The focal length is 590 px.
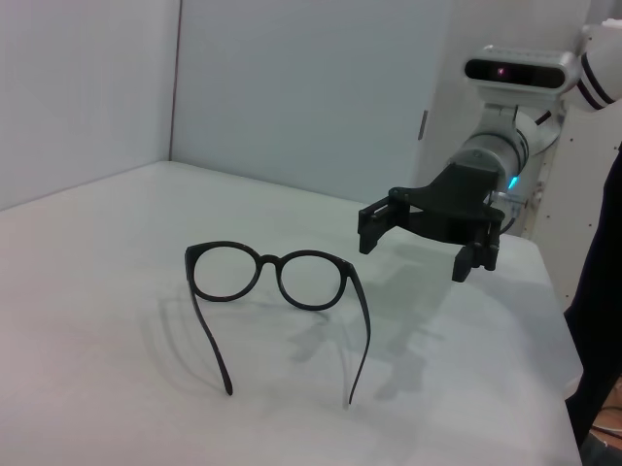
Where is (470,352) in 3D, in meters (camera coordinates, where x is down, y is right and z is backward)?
(0.098, 0.139, -0.497)

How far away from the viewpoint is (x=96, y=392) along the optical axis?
37.2cm

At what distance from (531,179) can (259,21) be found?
1293 mm

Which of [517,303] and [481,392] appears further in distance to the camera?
[517,303]

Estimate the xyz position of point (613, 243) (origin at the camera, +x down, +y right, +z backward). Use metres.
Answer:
(0.014, 0.562, -1.087)

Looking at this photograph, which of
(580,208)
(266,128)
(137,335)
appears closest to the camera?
(137,335)

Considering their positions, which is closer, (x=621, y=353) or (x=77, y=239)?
(x=77, y=239)

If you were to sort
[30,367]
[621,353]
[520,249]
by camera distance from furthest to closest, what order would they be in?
[621,353], [520,249], [30,367]

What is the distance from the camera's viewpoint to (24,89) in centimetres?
61.4

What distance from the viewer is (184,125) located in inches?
37.58

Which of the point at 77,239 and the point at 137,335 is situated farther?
the point at 77,239

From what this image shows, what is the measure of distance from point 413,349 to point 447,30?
517 millimetres

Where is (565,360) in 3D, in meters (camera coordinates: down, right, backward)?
(0.107, 0.223, -0.511)

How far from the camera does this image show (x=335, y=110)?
0.884 meters

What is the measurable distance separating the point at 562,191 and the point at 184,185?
4.545 feet

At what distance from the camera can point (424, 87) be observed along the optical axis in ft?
2.774

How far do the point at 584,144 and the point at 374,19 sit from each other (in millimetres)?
1201

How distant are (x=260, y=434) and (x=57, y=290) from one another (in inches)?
9.12

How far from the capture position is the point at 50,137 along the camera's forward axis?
0.671 m

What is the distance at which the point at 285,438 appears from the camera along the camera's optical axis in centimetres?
35.7

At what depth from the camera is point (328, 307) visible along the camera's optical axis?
1.752 feet

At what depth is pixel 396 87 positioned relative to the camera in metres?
0.855

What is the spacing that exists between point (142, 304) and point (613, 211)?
0.924 metres
